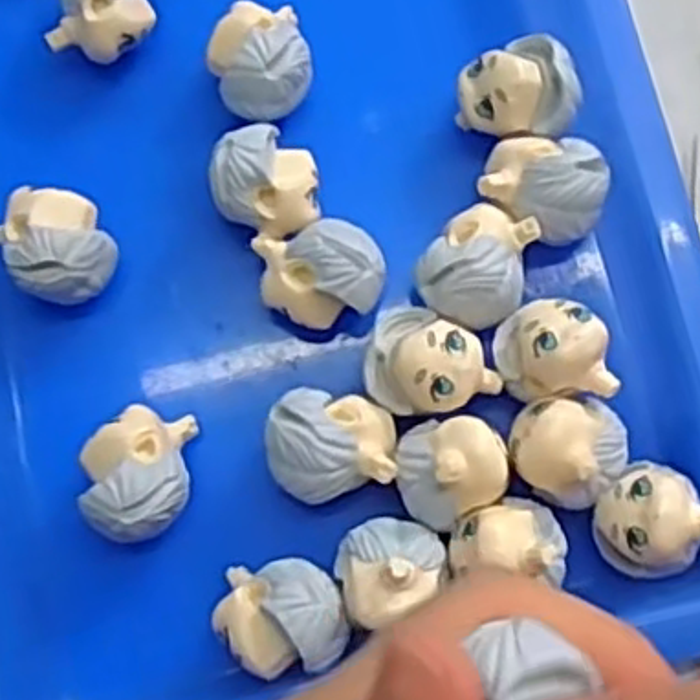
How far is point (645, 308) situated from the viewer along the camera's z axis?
24.3cm

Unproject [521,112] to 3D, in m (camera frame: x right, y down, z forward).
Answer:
(0.040, -0.055, 0.246)

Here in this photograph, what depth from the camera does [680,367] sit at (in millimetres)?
236

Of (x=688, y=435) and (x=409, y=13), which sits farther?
(x=409, y=13)

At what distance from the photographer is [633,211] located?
0.789 ft

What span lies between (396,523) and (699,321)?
0.08 meters

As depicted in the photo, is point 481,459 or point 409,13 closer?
point 481,459

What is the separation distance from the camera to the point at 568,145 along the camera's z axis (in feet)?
0.80

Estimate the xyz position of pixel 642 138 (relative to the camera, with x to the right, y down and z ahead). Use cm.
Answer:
(6.6, -4.8, 24.0)

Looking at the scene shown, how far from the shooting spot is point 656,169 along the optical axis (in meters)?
0.24

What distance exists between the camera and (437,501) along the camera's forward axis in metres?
0.23

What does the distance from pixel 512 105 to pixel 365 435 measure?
3.24 inches

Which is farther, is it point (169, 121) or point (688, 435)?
point (169, 121)

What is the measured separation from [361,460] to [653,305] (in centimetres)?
7.4

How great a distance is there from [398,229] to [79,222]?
7.4cm

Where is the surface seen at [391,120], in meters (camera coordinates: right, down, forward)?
(0.010, -0.057, 0.266)

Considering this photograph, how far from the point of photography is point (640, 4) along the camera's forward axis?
0.27 metres

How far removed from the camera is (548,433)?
22.5 centimetres

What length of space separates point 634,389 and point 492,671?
0.12 meters

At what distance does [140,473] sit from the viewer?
0.23 meters

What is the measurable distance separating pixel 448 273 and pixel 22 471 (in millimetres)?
106
